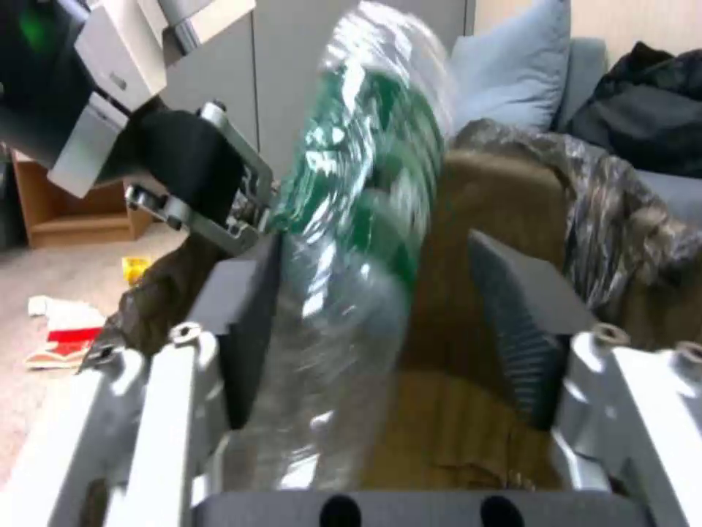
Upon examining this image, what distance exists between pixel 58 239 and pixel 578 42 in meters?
1.847

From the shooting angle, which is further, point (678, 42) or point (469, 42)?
point (469, 42)

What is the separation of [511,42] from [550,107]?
211 millimetres

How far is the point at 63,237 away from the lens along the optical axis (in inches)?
51.36

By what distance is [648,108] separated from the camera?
781mm

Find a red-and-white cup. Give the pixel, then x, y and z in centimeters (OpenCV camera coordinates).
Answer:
[63,345], at (-65.6, 13.1, 80.3)

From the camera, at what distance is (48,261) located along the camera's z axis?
1.236 meters

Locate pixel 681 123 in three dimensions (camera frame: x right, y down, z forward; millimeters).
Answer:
(659, -218, 714)

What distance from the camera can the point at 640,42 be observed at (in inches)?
35.89

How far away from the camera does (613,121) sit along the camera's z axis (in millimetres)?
830

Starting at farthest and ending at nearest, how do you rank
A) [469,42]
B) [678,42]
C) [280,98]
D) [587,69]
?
[280,98] → [469,42] → [587,69] → [678,42]

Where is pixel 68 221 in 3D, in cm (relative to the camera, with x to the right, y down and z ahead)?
(-105.3, -12.8, 131.0)

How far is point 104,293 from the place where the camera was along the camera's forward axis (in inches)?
40.72

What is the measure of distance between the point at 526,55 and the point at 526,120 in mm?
154

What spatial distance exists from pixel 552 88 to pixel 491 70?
21.9 centimetres

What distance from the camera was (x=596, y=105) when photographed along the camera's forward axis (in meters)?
0.908

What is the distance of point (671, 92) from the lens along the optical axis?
0.777 metres

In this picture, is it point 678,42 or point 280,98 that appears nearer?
point 678,42
